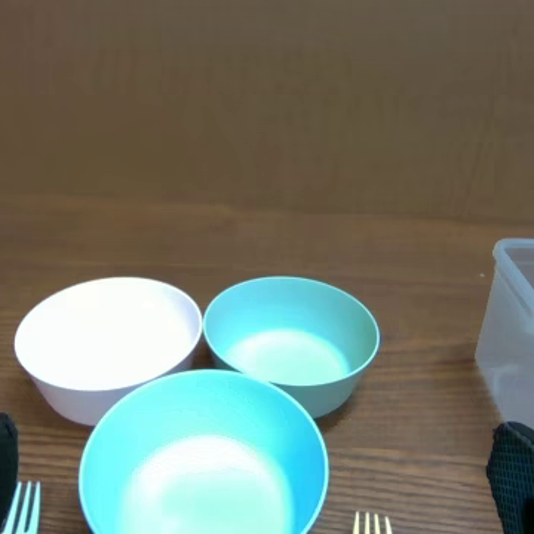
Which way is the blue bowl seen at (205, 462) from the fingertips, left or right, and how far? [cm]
3.0 cm left
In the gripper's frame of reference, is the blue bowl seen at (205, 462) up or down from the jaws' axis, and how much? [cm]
15.1 cm down
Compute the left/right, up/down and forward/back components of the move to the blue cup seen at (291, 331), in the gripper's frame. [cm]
2.6 cm right, 14.3 cm down, 25.5 cm forward
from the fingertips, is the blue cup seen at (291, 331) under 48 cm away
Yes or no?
yes
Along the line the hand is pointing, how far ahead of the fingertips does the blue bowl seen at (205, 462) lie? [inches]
5.1 in
